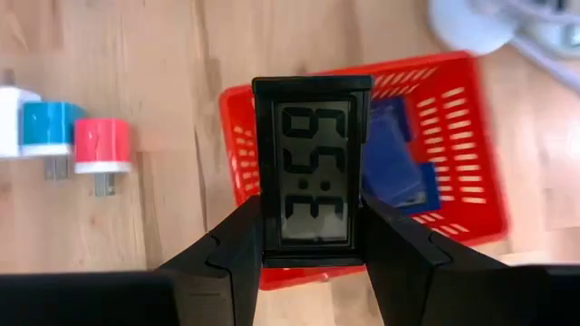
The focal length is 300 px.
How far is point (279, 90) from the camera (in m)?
0.089
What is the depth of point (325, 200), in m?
0.100
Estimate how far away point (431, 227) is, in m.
0.193
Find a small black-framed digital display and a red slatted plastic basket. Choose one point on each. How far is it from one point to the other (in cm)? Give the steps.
Small black-framed digital display: pixel (311, 108), depth ≈ 9.1 cm
Red slatted plastic basket: pixel (436, 81), depth ≈ 19.4 cm
Gap across the image ≈ 9.8 cm
Depth gap = 19.4 − 9.1 = 10.3 cm
Distance = √(gap across the image² + depth gap²) = √(9.8² + 10.3²) = 14.2 cm
